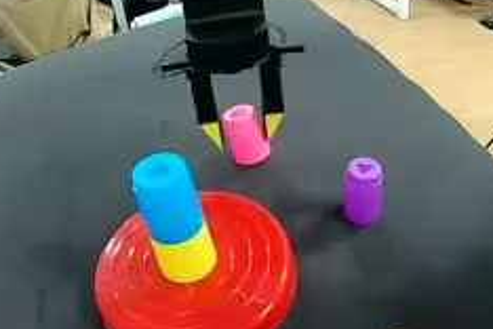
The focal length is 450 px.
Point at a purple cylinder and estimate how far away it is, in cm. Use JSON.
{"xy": [365, 182], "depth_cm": 37.4}
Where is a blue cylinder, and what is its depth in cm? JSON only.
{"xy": [163, 182], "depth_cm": 28.5}
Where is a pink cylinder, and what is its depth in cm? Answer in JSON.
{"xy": [243, 129], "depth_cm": 45.2}
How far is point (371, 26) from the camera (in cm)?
226.7
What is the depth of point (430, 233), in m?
0.390
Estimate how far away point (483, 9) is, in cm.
244.1
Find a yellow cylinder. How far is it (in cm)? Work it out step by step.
Pixel: (186, 262)
Edges: (161, 266), (213, 247)
Size in the image = √((213 - 161)² + (266 - 247)²) = 55 px
Physical size ≈ 4.3 cm
Depth = focal length · physical size / size in the image = 450 · 4.3 / 55 = 35.2 cm
